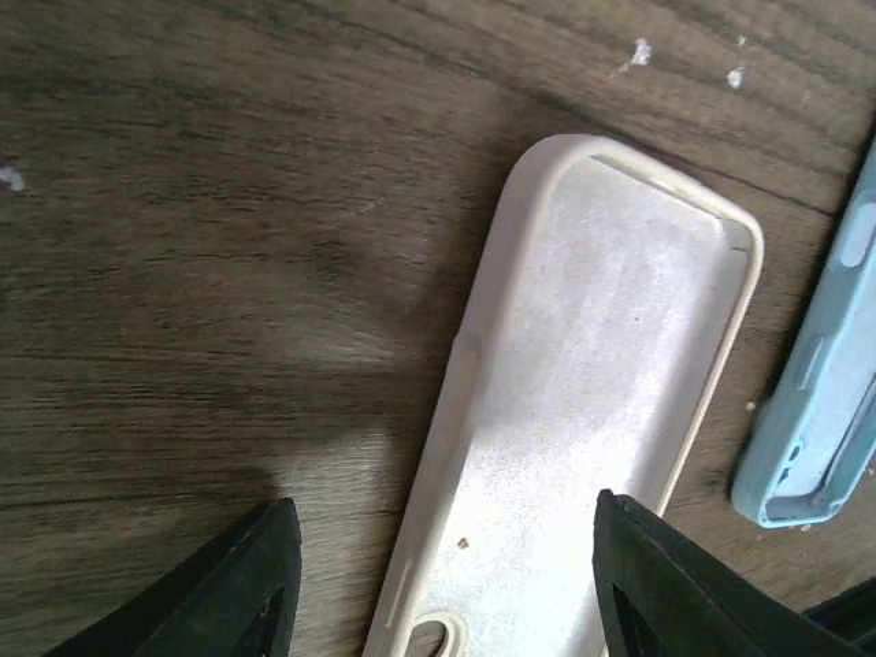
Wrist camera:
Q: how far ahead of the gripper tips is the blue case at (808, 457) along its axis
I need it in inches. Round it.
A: about 4 in
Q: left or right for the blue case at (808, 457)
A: right
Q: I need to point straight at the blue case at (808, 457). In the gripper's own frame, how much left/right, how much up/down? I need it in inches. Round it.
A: right: 5 in, down: 2 in
